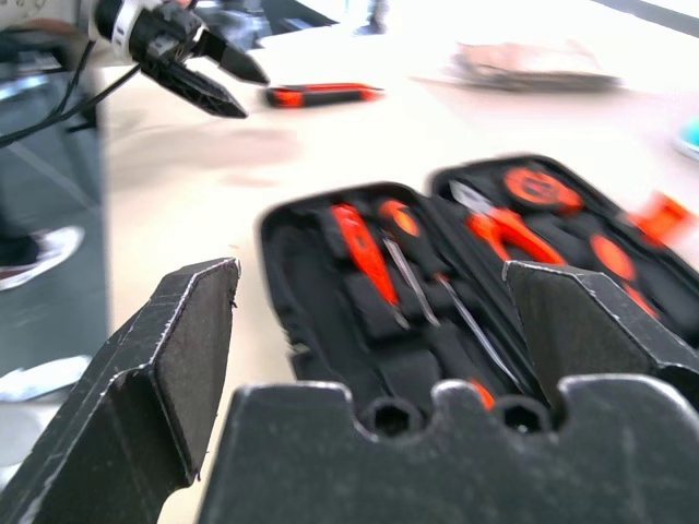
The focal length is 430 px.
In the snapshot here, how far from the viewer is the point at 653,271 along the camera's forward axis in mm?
316

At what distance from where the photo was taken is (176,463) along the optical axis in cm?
6.6

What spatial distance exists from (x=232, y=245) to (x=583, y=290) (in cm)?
31.7

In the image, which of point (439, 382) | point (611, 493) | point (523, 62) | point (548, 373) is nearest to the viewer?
point (611, 493)

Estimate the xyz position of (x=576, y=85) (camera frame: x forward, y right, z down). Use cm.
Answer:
(57.6, 30.1, -22.8)

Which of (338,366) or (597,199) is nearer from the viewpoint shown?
(338,366)

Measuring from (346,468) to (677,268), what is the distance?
36.4 cm

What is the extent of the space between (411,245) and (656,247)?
18.5cm

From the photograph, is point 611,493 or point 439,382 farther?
point 439,382

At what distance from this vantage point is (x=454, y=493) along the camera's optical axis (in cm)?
4.0

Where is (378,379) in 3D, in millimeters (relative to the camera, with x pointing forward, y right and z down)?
(261, 19, 72)

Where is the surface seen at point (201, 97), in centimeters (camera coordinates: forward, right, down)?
(40.0, -13.4, -14.8)

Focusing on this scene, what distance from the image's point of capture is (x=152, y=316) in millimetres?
66

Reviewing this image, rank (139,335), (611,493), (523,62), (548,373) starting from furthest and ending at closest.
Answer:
(523,62), (548,373), (139,335), (611,493)

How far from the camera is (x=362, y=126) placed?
503mm

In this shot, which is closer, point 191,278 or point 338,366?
point 191,278

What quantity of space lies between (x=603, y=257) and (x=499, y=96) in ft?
1.061

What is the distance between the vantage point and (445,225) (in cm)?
34.0

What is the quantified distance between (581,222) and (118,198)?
400mm

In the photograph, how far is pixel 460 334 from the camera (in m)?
0.283

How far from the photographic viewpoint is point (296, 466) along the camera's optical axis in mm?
42

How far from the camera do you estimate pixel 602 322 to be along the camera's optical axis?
0.067 metres

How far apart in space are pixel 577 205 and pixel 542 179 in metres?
0.038
